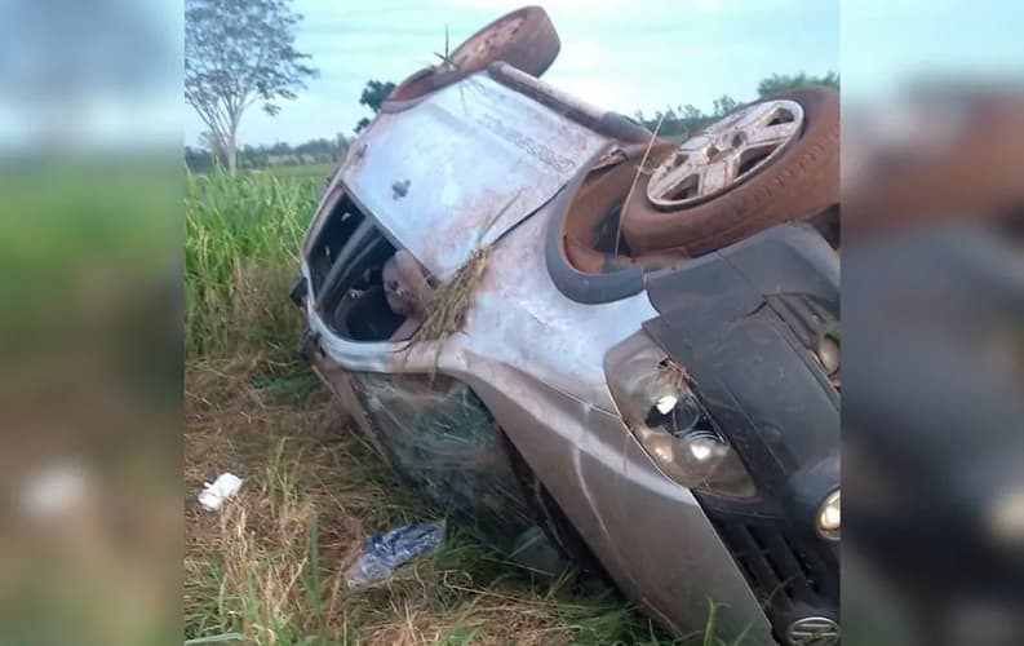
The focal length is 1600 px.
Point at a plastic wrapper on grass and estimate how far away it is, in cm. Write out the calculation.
Pixel: (394, 551)
Edges: (345, 578), (444, 523)
Size in pixels = sqrt((444 - 345)^2 + (578 - 523)^2) = 113 px
Real size: about 32.0 cm
Distance = focal length * real size / size in pixels = 1600 * 32.0 / 113 = 453.1 cm
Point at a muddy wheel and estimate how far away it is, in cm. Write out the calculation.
Pixel: (741, 175)
Edges: (625, 237), (837, 123)
Size in pixels = sqrt((837 - 625)^2 + (237 - 123)^2) = 241 px
Real size: about 60.1 cm
Distance = focal length * real size / size in pixels = 1600 * 60.1 / 241 = 399.0 cm
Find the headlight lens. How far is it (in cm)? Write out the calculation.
Pixel: (673, 421)
Edges: (616, 348), (732, 496)
Size in pixels = sqrt((732 - 616)^2 + (496 - 348)^2) = 188 px
Real size: about 47.1 cm
Distance = focal length * real size / size in pixels = 1600 * 47.1 / 188 = 400.9 cm
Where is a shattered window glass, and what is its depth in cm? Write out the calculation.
Pixel: (448, 451)
Edges: (364, 372), (522, 534)
Size in pixels = sqrt((522 - 364)^2 + (534 - 372)^2) = 226 px
Real size: about 63.1 cm
Distance = focal length * real size / size in pixels = 1600 * 63.1 / 226 = 446.7 cm
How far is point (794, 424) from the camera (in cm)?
383.2
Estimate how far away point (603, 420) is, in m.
4.057
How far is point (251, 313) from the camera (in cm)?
486.8
